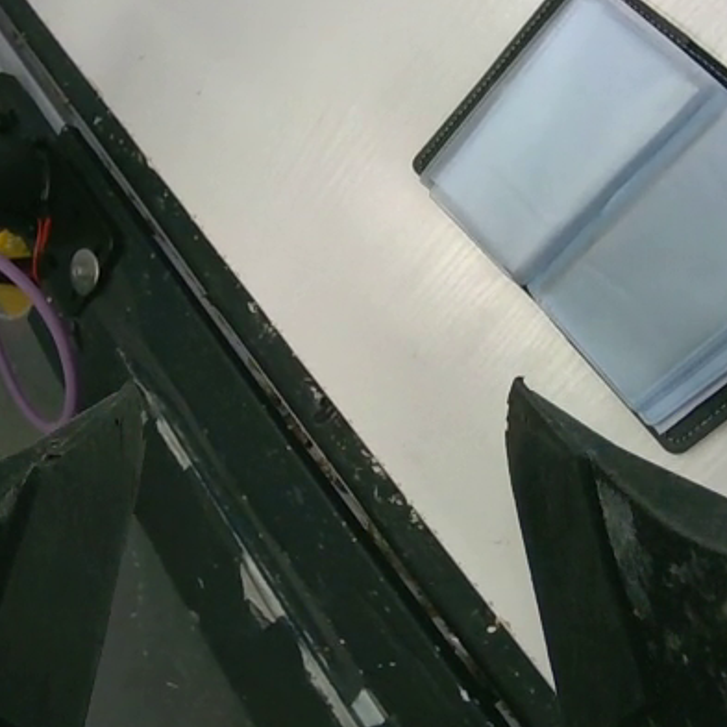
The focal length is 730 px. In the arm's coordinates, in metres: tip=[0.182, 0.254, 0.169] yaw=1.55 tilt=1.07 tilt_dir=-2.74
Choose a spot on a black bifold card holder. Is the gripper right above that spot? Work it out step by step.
Black bifold card holder: pixel (694, 241)
Spot straight below the gripper: (586, 379)
Offset right in the image ≈ 0.042 m
Offset up in the image ≈ 0.046 m
Image right, in the arm's axes = (cos(yaw), sin(yaw)) = (cos(1.55), sin(1.55)) = (0.021, 1.000)
Image up, in the arm's axes = (-sin(yaw), cos(yaw)) = (-1.000, 0.021)
Move = offset right · image right + offset up · image up = 0.042 · (0.021, 1.000) + 0.046 · (-1.000, 0.021) = (-0.045, 0.043) m
New position = tip + move = (0.182, 0.254) + (-0.045, 0.043) = (0.137, 0.297) m
Distance to move = √((-0.045)² + 0.043²) = 0.062 m
Lined up (within 0.02 m)? 0.062 ≥ 0.02, so no
